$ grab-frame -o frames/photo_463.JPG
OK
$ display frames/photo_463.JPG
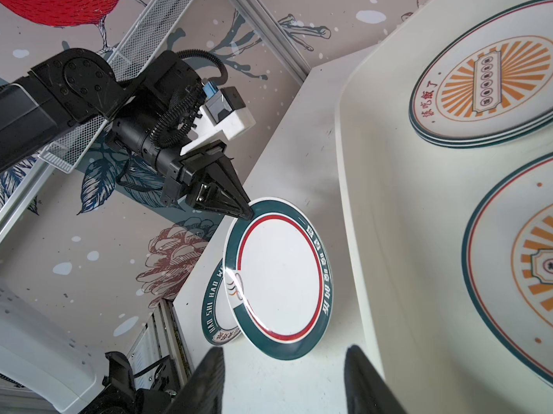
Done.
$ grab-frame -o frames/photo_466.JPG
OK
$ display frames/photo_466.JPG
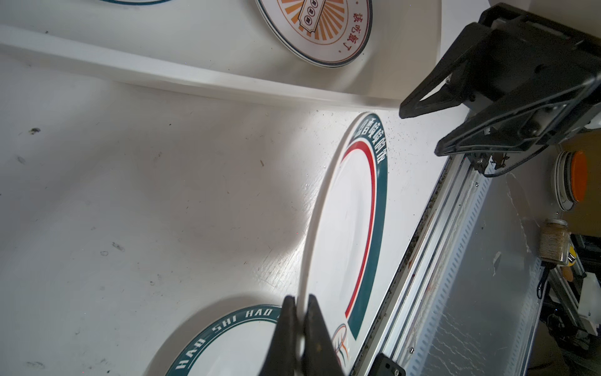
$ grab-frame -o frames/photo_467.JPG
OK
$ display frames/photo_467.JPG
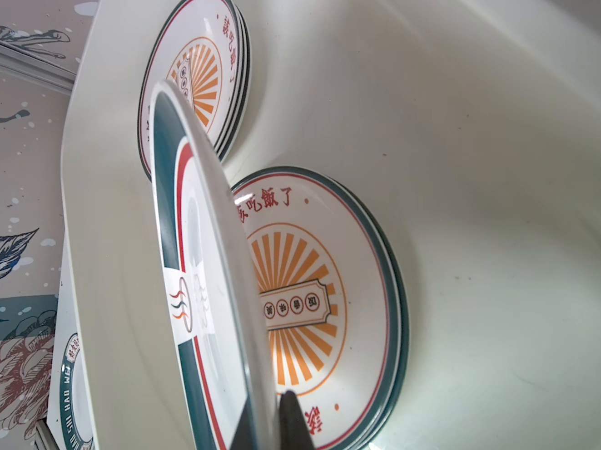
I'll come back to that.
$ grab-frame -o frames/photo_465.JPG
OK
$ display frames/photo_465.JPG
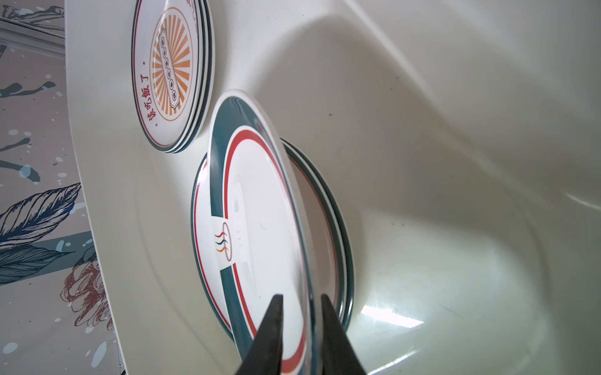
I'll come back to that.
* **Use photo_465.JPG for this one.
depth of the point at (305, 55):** 0.14m.
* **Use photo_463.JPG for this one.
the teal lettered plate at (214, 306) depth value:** 0.51m.
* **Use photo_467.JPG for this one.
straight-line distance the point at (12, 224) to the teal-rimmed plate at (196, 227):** 0.70m.
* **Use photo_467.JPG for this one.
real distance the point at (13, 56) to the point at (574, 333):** 0.89m.
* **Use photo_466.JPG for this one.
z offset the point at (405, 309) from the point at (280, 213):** 0.11m.
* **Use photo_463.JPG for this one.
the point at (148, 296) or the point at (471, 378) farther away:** The point at (148, 296).
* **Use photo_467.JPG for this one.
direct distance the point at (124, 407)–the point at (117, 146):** 0.29m.
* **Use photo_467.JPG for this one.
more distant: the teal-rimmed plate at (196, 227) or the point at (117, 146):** The point at (117, 146).
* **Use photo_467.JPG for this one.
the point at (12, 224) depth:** 0.60m.
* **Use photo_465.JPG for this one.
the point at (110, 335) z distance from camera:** 0.67m.
